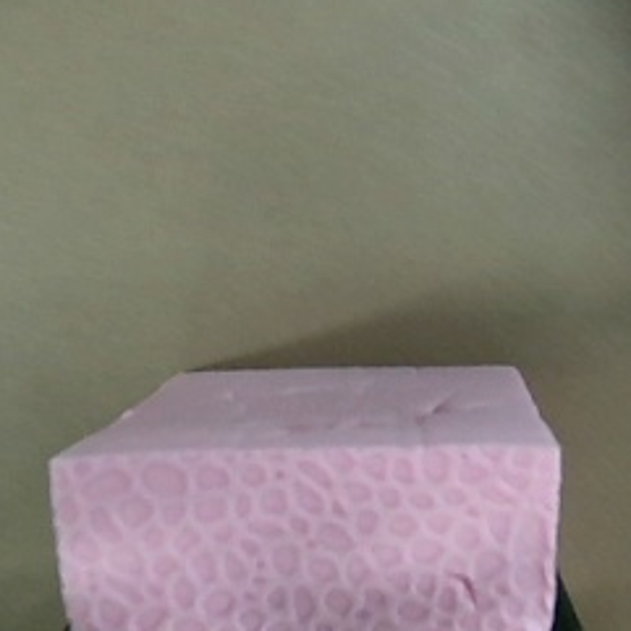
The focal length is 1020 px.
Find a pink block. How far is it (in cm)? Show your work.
Pixel: (310, 556)
Endpoints: (66, 606), (551, 606)
Apparent span = 551 - 66 = 485 px
Physical span ≈ 5.8 cm
Depth = focal length · physical span / apparent span = 1020 · 5.8 / 485 = 12.2 cm
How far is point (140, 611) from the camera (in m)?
0.120
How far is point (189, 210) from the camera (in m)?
0.180
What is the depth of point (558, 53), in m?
0.177
